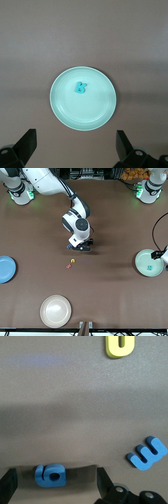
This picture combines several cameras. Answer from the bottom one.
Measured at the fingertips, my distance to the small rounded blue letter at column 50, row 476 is 1.8 cm.
